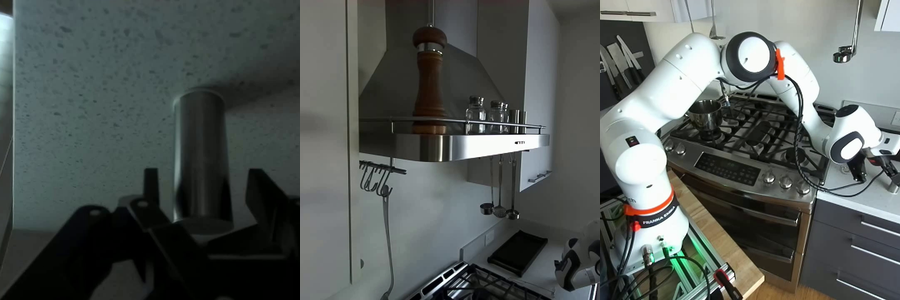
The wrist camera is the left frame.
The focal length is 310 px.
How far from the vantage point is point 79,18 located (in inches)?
5.75

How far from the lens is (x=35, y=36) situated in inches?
6.19

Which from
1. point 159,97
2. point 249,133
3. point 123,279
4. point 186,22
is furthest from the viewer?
point 123,279

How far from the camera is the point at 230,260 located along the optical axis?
9.4 cm

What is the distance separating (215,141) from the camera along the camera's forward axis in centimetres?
17.0

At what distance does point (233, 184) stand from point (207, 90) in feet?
0.469

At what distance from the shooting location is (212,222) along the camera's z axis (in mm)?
149

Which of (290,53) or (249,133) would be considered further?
(249,133)

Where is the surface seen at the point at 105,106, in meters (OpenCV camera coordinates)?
(-0.030, -0.029, 0.204)

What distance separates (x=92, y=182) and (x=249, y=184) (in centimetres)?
19.1

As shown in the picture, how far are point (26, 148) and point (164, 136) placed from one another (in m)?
0.121

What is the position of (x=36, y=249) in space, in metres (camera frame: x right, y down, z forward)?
(-0.187, 0.165, 0.503)

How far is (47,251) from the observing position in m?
0.095

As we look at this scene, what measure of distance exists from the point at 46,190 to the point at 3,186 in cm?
28.0

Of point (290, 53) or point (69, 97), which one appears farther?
point (69, 97)

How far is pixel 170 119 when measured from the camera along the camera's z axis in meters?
0.214

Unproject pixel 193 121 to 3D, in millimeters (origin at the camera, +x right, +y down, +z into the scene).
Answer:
(25, -16, 176)

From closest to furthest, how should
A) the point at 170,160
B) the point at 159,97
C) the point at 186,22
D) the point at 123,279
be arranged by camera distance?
the point at 186,22, the point at 159,97, the point at 170,160, the point at 123,279

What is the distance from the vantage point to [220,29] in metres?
0.148

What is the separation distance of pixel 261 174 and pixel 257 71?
59 mm

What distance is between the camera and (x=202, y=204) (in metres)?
0.149

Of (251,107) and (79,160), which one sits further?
(79,160)

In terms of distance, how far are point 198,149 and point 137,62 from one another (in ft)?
0.192
